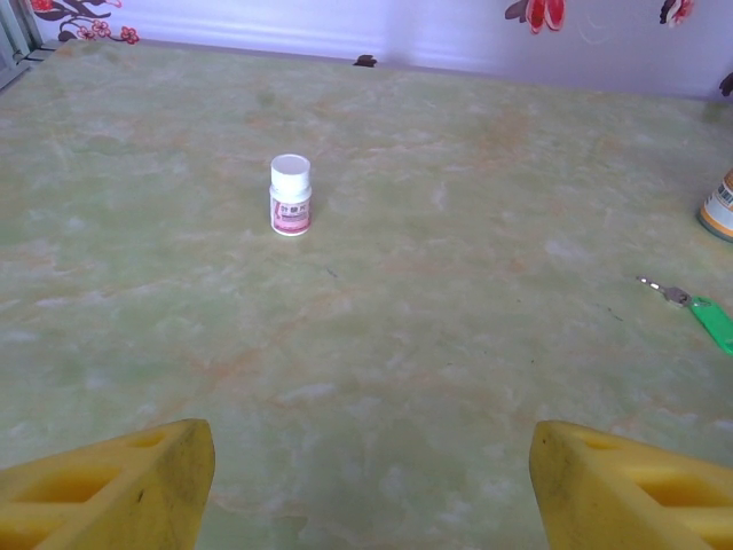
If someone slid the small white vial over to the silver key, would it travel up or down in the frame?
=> down
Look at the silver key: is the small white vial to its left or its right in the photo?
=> left
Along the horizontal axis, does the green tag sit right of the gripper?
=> yep
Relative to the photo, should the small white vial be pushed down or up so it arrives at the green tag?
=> down
